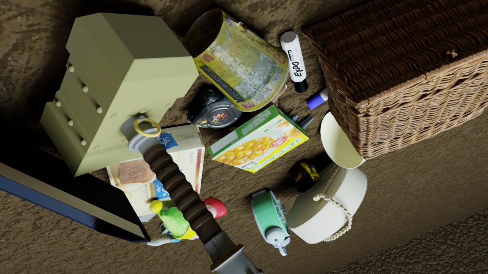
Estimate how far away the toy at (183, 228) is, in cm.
67.1
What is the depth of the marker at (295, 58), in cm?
52.7
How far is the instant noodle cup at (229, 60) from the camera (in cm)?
43.2
